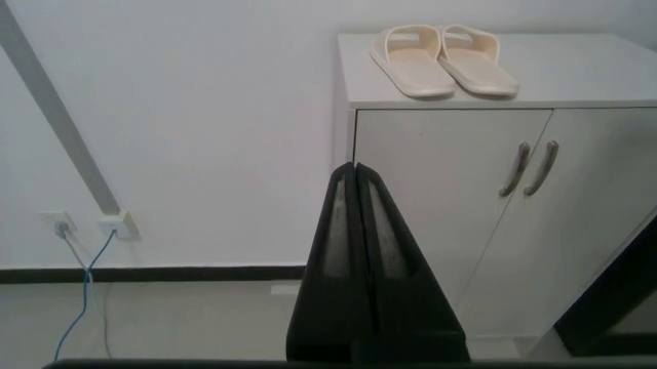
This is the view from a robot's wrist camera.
In the actual world, the spot at (311, 130) is how far from the spot at (106, 295)?
[A] 442 mm [B] 880 mm

[B]

Tell me the distance between the camera and the spot at (311, 130).
[A] 469 mm [B] 793 mm [C] 277 mm [D] 164 mm

[B]

What's the spatial distance between the spot at (490, 242) and the spot at (547, 213)?
[A] 108 mm [B] 69 mm [C] 28 mm [D] 44 mm

[A]

Okay, the spot at (547, 213) versus the spot at (648, 32): which one's closer to the camera?
[A] the spot at (648, 32) [B] the spot at (547, 213)

[B]

From this vantage point, how far off is the spot at (169, 270)?
[A] 1074 mm [B] 461 mm [C] 704 mm

[A]

Is the spot at (106, 295) farther from the camera than the spot at (490, 242), or is it the other way around?
[A] the spot at (490, 242) [B] the spot at (106, 295)

[B]

the depth at the spot at (484, 236)?
[A] 613 mm [B] 372 mm

[A]

